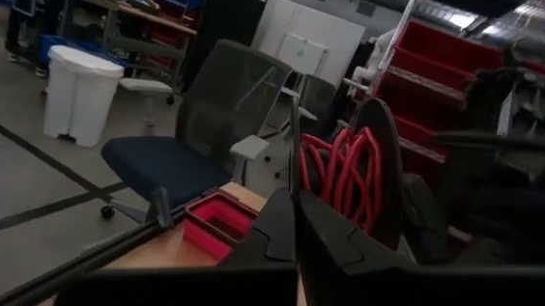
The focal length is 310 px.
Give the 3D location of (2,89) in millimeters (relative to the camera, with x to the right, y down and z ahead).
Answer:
(-2329, -550, 2638)

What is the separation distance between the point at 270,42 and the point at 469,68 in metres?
3.66

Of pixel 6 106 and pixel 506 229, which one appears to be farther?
pixel 6 106

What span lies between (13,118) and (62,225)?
132.4 centimetres

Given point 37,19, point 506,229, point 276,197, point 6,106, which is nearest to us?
point 276,197

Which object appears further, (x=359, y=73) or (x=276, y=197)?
(x=359, y=73)

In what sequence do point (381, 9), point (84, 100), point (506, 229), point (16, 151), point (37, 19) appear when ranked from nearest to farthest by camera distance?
point (506, 229) < point (16, 151) < point (84, 100) < point (37, 19) < point (381, 9)

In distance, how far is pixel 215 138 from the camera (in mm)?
1552

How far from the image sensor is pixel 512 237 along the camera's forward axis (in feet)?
0.70

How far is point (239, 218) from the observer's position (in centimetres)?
58.1

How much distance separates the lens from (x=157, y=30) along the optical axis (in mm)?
3788

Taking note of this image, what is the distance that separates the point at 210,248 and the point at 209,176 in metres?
0.89

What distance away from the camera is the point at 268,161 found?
3.55 m

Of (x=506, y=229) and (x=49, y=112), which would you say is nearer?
(x=506, y=229)

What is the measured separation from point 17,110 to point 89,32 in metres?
1.33

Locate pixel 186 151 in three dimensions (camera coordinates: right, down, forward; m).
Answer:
(-0.425, -0.010, 1.531)

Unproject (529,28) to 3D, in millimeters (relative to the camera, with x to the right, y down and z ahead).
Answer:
(2740, -1331, 3315)

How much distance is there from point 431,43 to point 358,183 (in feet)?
6.34

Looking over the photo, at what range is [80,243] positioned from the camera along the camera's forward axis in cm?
144.4

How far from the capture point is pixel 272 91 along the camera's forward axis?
1431mm

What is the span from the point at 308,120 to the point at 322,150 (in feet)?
10.14

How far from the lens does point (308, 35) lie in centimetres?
475.6

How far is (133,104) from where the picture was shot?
3.46 m
